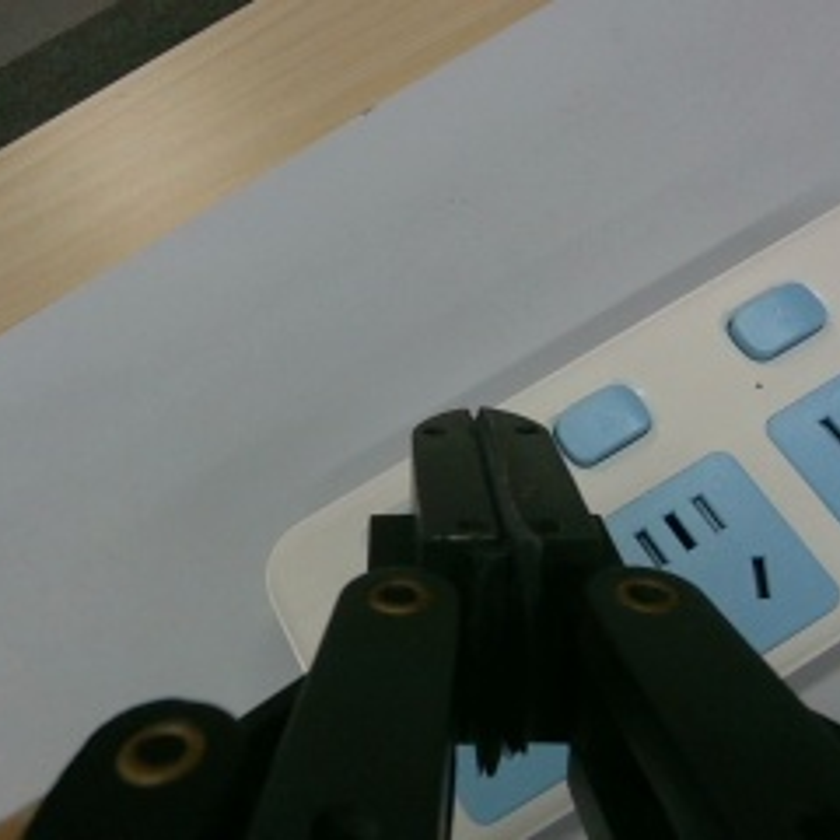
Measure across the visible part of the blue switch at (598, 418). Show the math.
Actual size ≈ 1.2 cm
Endpoints: (586, 396), (617, 451)
Apparent size = √((617 − 586)² + (451 − 396)²) = 63 px
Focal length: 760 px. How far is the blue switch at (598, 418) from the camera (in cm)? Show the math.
Depth = focal length × actual size ÷ apparent size = 760 × 1.2 ÷ 63 = 14.5 cm
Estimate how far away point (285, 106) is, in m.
0.270
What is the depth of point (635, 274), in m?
0.198
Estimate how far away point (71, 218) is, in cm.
26.5
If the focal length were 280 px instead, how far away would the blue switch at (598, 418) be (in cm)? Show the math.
Depth = focal length × actual size ÷ apparent size = 280 × 1.2 ÷ 63 = 5.3 cm
